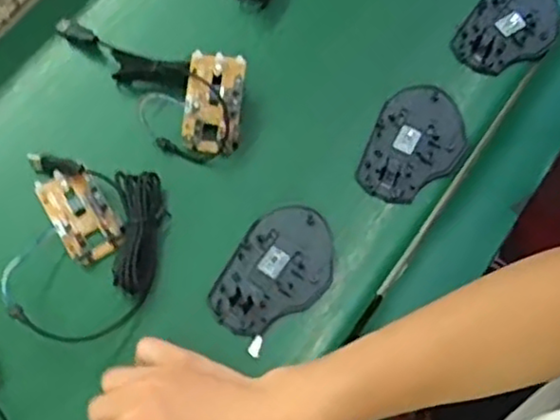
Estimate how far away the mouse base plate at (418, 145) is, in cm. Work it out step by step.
Edges: (439, 88), (388, 204)
Actual size ≈ 10.0 cm
Apparent size = √((439 - 388)² + (204 - 88)²) = 127 px
Focal length ≈ 690 px
Depth = focal length · actual size / apparent size = 690 · 10.0 / 127 = 54.3 cm
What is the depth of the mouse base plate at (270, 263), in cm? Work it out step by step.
Edges: (316, 211), (234, 334)
Actual size ≈ 11.0 cm
Apparent size = √((316 - 234)² + (334 - 211)²) = 148 px
Depth = focal length · actual size / apparent size = 690 · 11.0 / 148 = 51.3 cm
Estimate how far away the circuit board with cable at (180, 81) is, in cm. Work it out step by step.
Edges: (56, 31), (246, 72)
Actual size ≈ 16.0 cm
Apparent size = √((246 - 56)² + (72 - 31)²) = 194 px
Depth = focal length · actual size / apparent size = 690 · 16.0 / 194 = 56.9 cm
